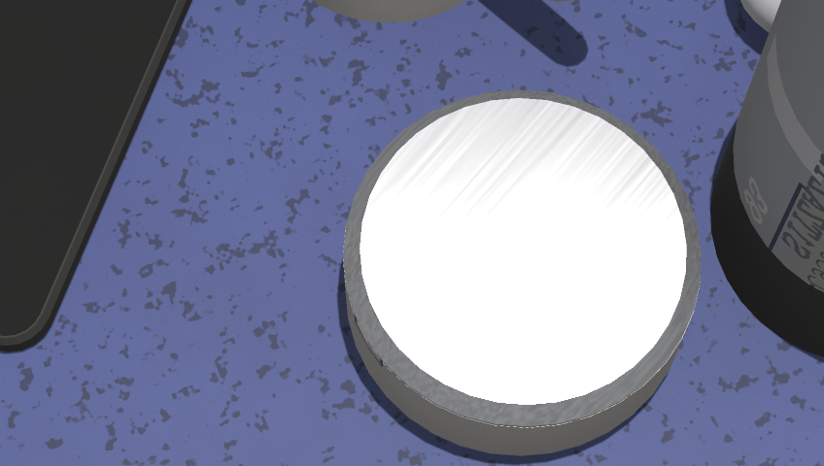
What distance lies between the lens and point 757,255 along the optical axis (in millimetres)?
498

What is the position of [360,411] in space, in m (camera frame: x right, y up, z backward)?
(-0.013, -0.044, -0.516)

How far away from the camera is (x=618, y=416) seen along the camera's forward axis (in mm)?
500

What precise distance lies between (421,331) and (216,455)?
6.4 cm

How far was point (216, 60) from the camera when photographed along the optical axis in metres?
0.55

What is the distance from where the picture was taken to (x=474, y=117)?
0.51 meters

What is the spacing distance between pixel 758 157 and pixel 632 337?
2.04 inches

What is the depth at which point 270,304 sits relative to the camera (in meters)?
0.53

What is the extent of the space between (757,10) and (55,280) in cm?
18.9

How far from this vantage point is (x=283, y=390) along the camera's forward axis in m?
0.52

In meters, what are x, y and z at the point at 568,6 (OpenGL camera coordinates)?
(0.042, 0.060, -0.555)

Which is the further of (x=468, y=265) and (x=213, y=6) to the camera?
(x=213, y=6)

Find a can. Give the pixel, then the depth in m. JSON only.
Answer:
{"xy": [520, 271], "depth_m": 0.491}

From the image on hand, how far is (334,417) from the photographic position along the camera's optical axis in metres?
0.52

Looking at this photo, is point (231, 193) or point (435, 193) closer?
point (435, 193)

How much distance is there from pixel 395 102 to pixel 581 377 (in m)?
0.10

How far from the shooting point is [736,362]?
1.707ft
